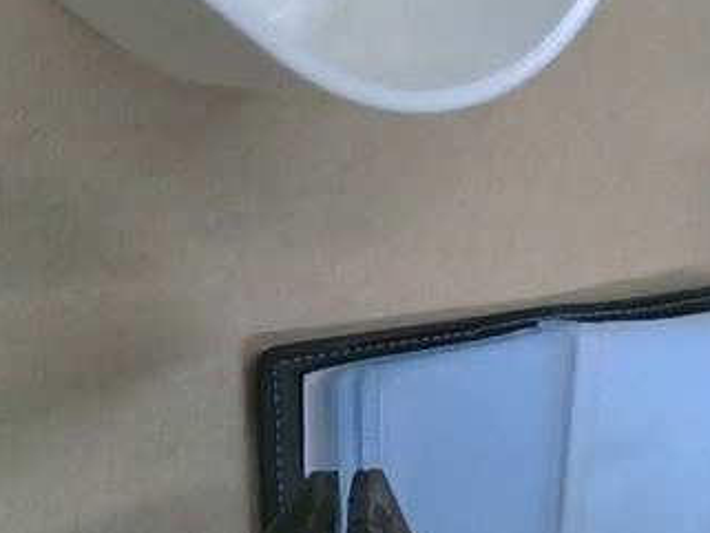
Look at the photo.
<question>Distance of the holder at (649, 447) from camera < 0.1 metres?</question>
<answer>Nope</answer>
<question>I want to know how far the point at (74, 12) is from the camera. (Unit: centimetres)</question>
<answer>Roughly 16 centimetres</answer>
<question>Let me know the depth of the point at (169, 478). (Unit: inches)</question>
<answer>Roughly 7 inches</answer>
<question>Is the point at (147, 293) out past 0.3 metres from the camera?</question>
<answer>Nope</answer>
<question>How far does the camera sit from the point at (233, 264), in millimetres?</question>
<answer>Roughly 181 millimetres</answer>
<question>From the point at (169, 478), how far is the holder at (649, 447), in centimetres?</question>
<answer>Roughly 13 centimetres</answer>
